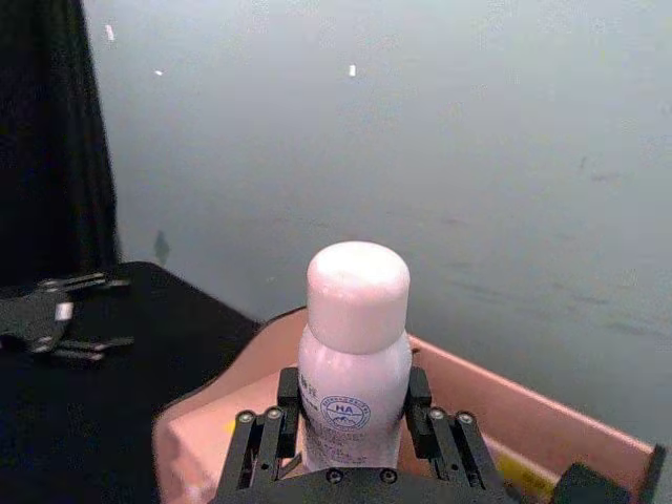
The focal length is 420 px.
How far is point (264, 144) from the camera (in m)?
0.563
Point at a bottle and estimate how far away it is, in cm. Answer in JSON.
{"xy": [353, 347], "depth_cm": 12.8}
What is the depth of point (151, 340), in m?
0.580
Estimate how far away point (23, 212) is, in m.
0.836
